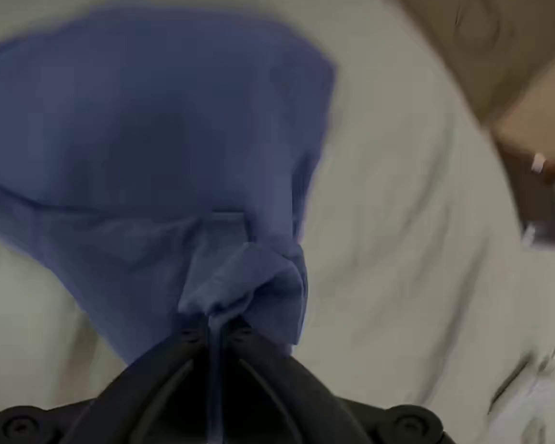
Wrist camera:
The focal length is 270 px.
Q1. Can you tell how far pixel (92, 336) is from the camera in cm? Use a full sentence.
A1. In this image, the depth of pixel (92, 336) is roughly 12.7 cm.

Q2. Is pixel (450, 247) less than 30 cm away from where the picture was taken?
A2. yes

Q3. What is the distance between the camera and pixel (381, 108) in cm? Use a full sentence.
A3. Judging by eye, pixel (381, 108) is 22.8 cm from the camera.

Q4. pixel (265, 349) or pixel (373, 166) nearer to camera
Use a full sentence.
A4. Between pixel (265, 349) and pixel (373, 166), the one closer to the camera is pixel (265, 349).

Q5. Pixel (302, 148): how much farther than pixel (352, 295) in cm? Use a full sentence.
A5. Depth-wise, pixel (302, 148) exceeds pixel (352, 295) by 2.9 cm.

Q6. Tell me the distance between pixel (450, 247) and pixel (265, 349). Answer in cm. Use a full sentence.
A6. In the real scene, pixel (450, 247) and pixel (265, 349) are separated by 18.7 cm, point to point.

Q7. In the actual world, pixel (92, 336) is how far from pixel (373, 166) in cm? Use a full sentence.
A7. In the real scene, pixel (92, 336) and pixel (373, 166) are separated by 22.7 cm, point to point.

